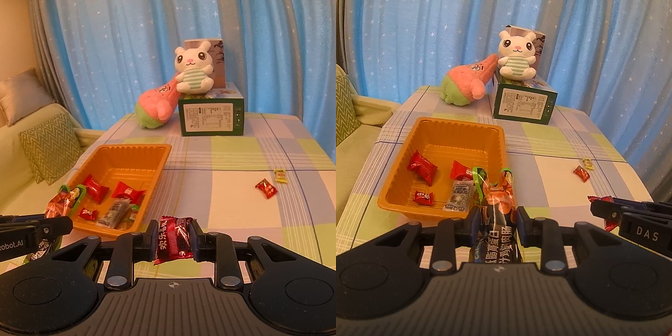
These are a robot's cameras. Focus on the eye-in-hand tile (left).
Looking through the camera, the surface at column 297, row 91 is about 24.6 in away.
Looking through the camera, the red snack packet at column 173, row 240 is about 4.9 in away.
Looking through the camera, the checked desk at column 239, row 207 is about 14.6 in away.
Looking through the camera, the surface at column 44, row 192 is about 41.3 in away.
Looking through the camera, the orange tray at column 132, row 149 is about 19.8 in away.
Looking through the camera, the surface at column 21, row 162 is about 41.6 in away.
